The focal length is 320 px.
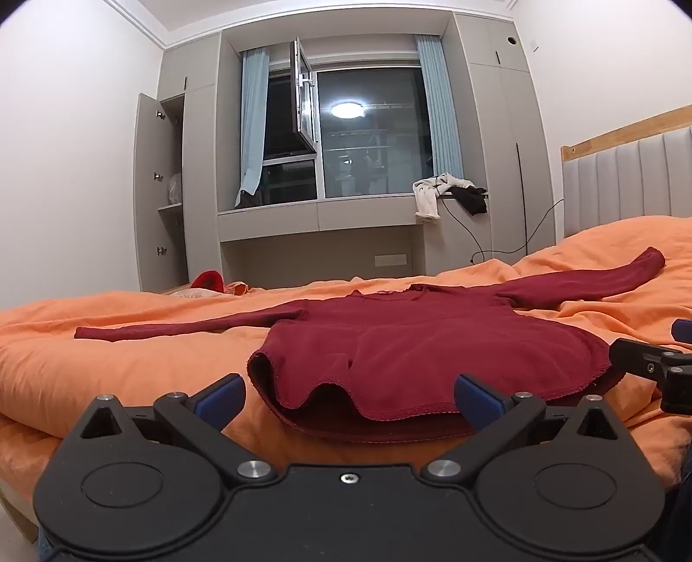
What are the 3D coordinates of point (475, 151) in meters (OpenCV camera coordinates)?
(0.911, -1.084, 2.101)

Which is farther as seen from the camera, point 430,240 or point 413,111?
point 413,111

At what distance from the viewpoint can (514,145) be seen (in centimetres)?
192.8

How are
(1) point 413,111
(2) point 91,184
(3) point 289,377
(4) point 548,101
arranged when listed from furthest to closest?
1. (1) point 413,111
2. (4) point 548,101
3. (2) point 91,184
4. (3) point 289,377

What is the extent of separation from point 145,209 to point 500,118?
8.700 ft

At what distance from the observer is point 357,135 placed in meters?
2.737

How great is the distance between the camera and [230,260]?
2233mm

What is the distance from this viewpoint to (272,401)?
226 mm

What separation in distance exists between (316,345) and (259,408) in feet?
0.432

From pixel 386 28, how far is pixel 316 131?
3.872 ft

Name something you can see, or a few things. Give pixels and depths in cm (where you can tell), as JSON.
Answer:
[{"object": "padded headboard", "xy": [627, 181]}, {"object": "orange bed cover", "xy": [108, 372], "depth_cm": 26.1}]

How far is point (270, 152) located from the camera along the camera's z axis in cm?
262.8

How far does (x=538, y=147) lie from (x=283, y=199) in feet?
7.210

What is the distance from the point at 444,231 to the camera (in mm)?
2043

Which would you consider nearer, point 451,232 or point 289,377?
point 289,377

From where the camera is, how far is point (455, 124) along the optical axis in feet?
7.642

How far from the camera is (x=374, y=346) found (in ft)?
1.174

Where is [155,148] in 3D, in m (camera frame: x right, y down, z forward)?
(-1.517, -1.154, 1.947)
